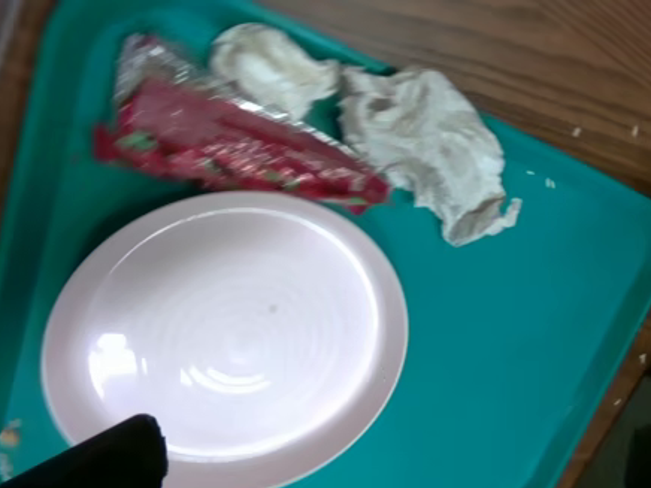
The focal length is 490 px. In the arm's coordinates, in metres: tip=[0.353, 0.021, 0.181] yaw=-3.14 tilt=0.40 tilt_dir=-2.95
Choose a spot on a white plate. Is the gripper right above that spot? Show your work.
White plate: pixel (227, 326)
Going straight down, the gripper lands at: (262, 217)
Gap right in the picture ≈ -0.023 m
Gap up in the picture ≈ -0.062 m
Picture right, in the arm's axes = (cos(yaw), sin(yaw)) = (cos(-3.14), sin(-3.14)) = (-1.000, -0.002)
Picture up, in the arm's axes = (-sin(yaw), cos(yaw)) = (0.002, -1.000)
Move = gap right × picture right + gap up × picture up = -0.023 × (-1.000, -0.002) + (-0.062) × (0.002, -1.000) = (0.023, 0.062) m
New position = tip + move = (0.353, 0.021) + (0.023, 0.062) = (0.376, 0.083) m
Distance to move = √(0.023² + 0.062²) = 0.066 m
Lined up (within 0.02 m)? 0.066 ≥ 0.02, so no
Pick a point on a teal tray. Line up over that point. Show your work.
Teal tray: pixel (530, 299)
Going straight down, the gripper lands at: (262, 217)
Gap right in the picture ≈ 0.185 m
Gap up in the picture ≈ -0.083 m
Picture right, in the arm's axes = (cos(yaw), sin(yaw)) = (cos(-3.14), sin(-3.14)) = (-1.000, -0.002)
Picture up, in the arm's axes = (-sin(yaw), cos(yaw)) = (0.002, -1.000)
Move = gap right × picture right + gap up × picture up = 0.185 × (-1.000, -0.002) + (-0.083) × (0.002, -1.000) = (-0.185, 0.083) m
New position = tip + move = (0.353, 0.021) + (-0.185, 0.083) = (0.168, 0.104) m
Distance to move = √((-0.185)² + 0.083²) = 0.203 m
Already lined up (within 0.02 m)? 0.203 ≥ 0.02, so no
